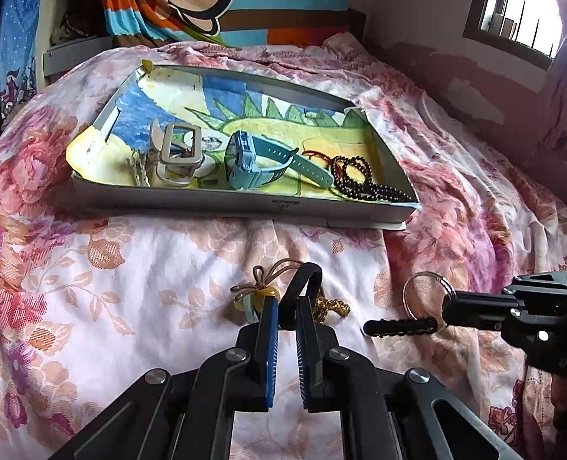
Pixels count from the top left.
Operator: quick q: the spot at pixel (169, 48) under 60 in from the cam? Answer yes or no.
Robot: Yes
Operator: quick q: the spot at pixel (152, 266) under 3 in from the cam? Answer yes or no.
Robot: No
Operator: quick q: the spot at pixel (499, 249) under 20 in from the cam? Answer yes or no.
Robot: Yes
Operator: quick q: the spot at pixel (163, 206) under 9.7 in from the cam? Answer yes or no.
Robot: Yes
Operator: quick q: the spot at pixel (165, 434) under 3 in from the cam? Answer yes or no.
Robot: Yes
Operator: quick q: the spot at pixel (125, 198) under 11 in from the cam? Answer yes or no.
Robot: Yes
